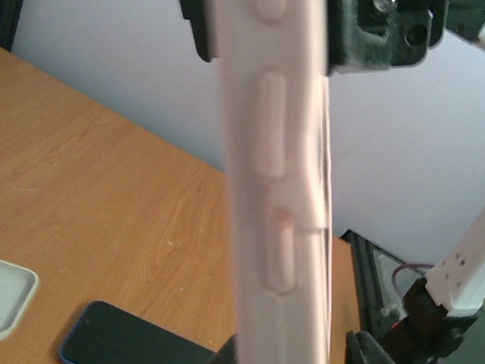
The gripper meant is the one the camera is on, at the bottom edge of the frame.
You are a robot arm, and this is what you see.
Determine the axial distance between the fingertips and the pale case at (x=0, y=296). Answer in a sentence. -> The forward distance from the fingertips along the gripper's pointing direction to the pale case at (x=0, y=296) is 0.206 metres.
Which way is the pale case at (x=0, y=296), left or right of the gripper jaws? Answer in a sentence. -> With respect to the fingers, the pale case at (x=0, y=296) is located on the left.
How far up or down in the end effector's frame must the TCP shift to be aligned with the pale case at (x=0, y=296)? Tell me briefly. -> Shift 0.140 metres down.
